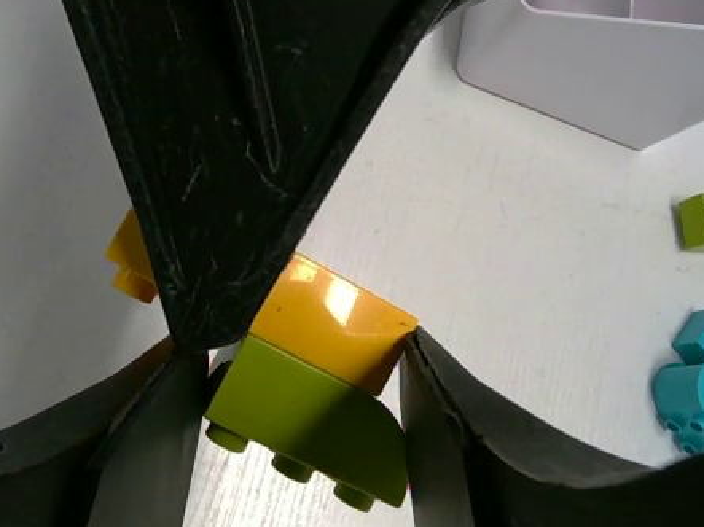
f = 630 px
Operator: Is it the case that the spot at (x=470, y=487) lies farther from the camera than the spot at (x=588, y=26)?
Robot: No
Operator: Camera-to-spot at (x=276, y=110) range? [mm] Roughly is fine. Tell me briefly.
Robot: The spot at (x=276, y=110) sits about 99 mm away.
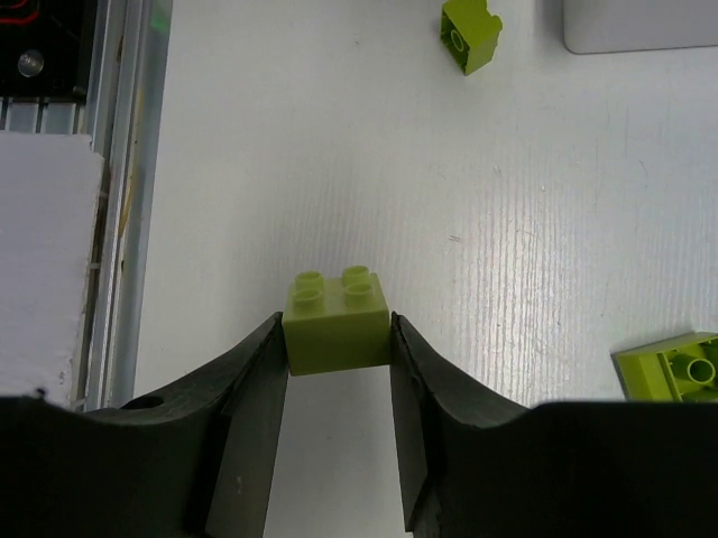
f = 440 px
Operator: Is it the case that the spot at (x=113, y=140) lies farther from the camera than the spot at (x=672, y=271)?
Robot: Yes
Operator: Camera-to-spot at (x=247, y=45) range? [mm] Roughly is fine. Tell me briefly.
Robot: The spot at (x=247, y=45) sits about 296 mm away.
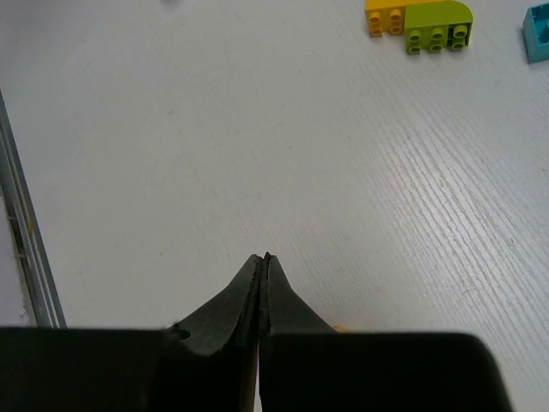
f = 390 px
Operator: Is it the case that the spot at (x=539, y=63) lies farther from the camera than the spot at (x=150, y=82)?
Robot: No
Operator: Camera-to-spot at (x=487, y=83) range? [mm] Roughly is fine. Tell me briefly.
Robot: The spot at (x=487, y=83) sits about 297 mm away.
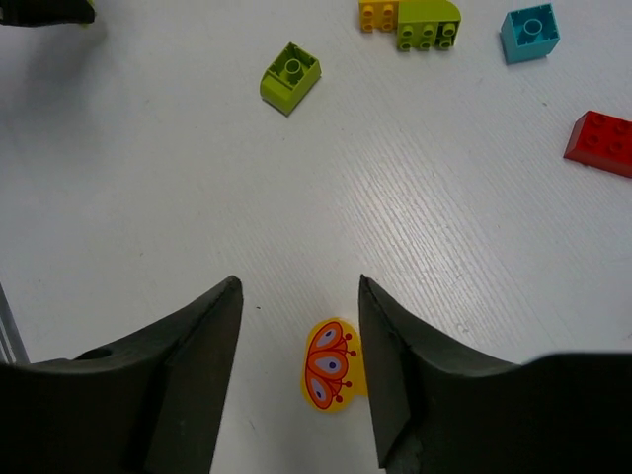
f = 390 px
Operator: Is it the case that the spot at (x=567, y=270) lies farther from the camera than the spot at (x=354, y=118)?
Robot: No
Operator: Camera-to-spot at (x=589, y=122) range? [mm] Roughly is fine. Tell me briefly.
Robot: The spot at (x=589, y=122) sits about 278 mm away.
